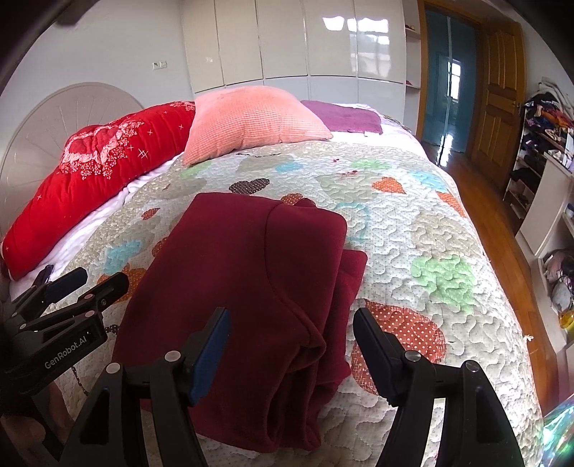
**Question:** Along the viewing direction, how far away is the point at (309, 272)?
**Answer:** 16.2 centimeters

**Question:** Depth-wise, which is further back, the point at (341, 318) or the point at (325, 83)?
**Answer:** the point at (325, 83)

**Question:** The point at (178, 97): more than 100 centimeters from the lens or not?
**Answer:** yes

